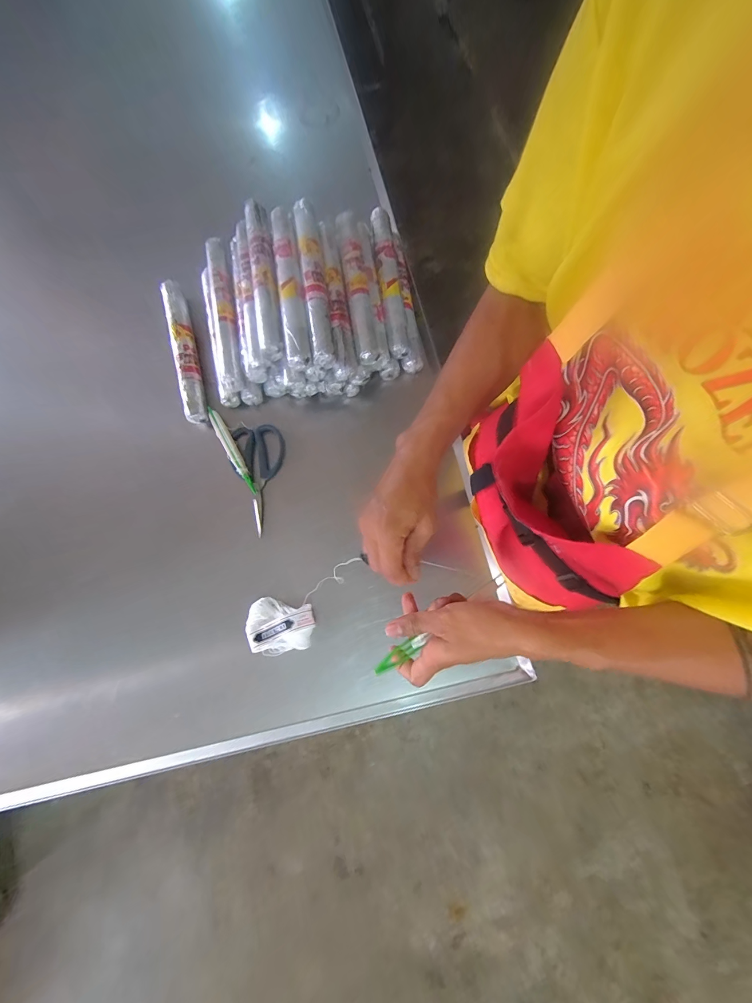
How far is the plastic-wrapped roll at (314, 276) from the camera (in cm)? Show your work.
Edges: (303, 199), (326, 373)
Real span ≈ 27.9 cm
Span in pixels = √((326 - 303)² + (373 - 199)²) = 176 px
Focal length ≈ 360 px
Depth = focal length · real span / span in pixels = 360 · 27.9 / 176 = 57.1 cm
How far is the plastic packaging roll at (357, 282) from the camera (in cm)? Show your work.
Edges: (344, 211), (373, 371)
Real span ≈ 26.7 cm
Span in pixels = √((373 - 344)² + (371 - 211)²) = 163 px
Depth = focal length · real span / span in pixels = 360 · 26.7 / 163 = 59.0 cm
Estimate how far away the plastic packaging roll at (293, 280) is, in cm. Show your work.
Edges: (279, 207), (301, 371)
Real span ≈ 26.1 cm
Span in pixels = √((301 - 279)² + (371 - 207)²) = 165 px
Depth = focal length · real span / span in pixels = 360 · 26.1 / 165 = 56.9 cm
